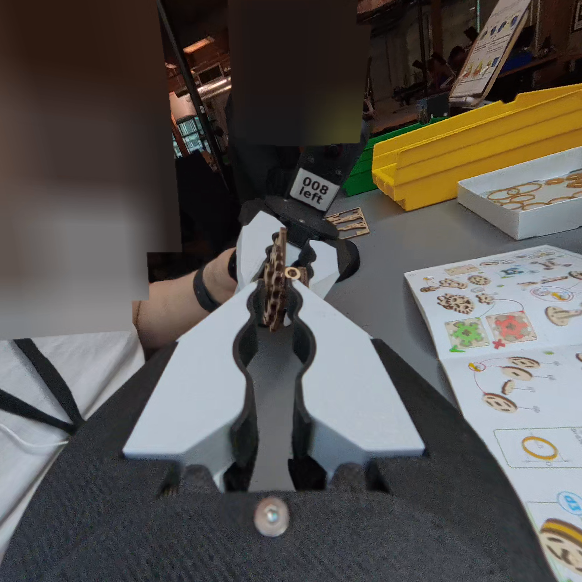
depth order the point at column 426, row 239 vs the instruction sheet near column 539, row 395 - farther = the point at column 426, row 239
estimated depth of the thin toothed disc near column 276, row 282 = 14.2 cm
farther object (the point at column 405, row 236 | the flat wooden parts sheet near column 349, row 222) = the flat wooden parts sheet near column 349, row 222
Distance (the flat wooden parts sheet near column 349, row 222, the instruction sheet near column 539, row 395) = 46.0 cm
